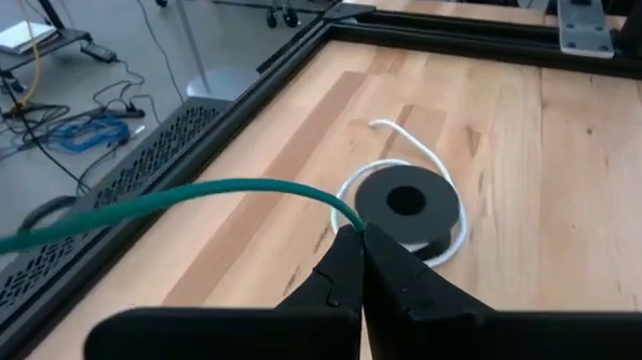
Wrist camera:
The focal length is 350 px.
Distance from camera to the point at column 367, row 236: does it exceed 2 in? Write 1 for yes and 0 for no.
1

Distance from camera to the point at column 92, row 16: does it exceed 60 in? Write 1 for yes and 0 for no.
1

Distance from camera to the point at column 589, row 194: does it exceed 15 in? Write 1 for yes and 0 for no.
0

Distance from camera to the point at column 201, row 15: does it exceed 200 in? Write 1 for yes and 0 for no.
0

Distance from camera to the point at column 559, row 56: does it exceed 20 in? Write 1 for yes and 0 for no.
0

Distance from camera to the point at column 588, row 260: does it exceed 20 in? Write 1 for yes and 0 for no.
0

